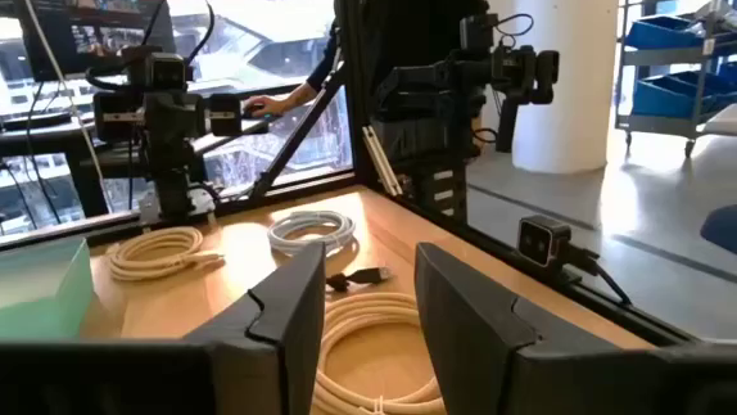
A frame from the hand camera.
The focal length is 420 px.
<question>Along the gripper frame's vertical axis, how far is the teal bin near (36, 307) from where the gripper points? I need it in meters. No need to be exact. Reply in plain English.</question>
<answer>In end-effector coordinates, the vertical delta from the gripper's pointing axis to the teal bin near (36, 307) is 0.18 metres down.</answer>
<question>Along the approach axis, how far is the teal bin near (36, 307) ahead of the jaws? I need it in meters. No need to be exact. Reply in plain English.</question>
<answer>Measured along the approach axis, the fingertips are short of the teal bin near (36, 307) by 0.22 metres.</answer>
<question>How big is the sideways gap from the hand to the teal bin near (36, 307), and which way? I need it in meters. No need to be exact. Reply in plain English.</question>
<answer>Seen from the wrist camera, the teal bin near (36, 307) is offset from the fingertips by 0.28 metres to the left.</answer>
